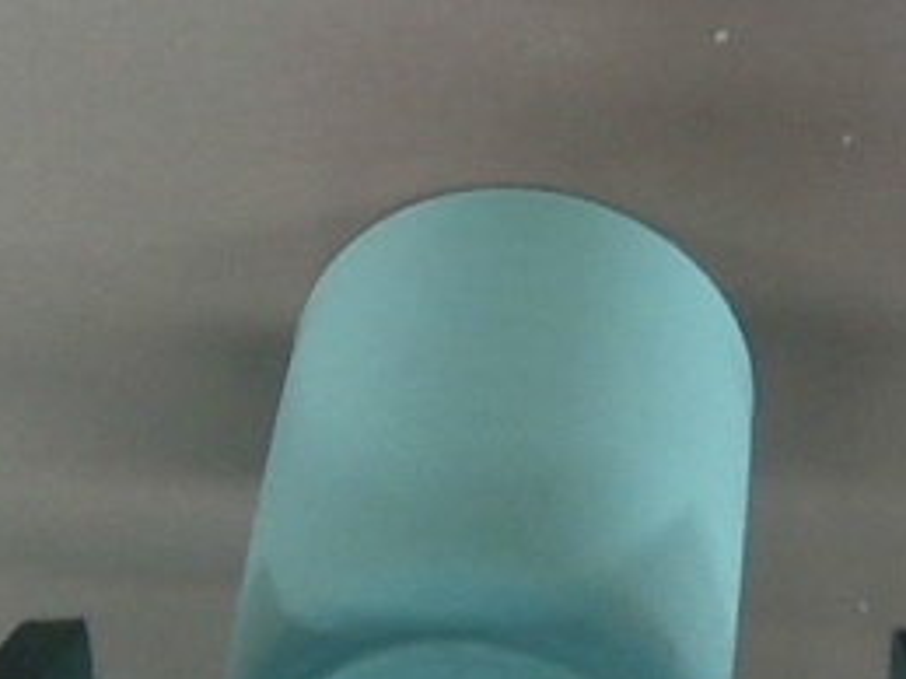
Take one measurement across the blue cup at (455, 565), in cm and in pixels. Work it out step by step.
Real size ≈ 6.0 cm
Endpoints: (251, 540), (737, 601)
Apparent size = √((737 - 251)² + (601 - 540)²) = 490 px
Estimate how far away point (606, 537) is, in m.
0.151
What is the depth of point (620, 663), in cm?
14.1
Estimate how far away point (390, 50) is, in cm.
20.2
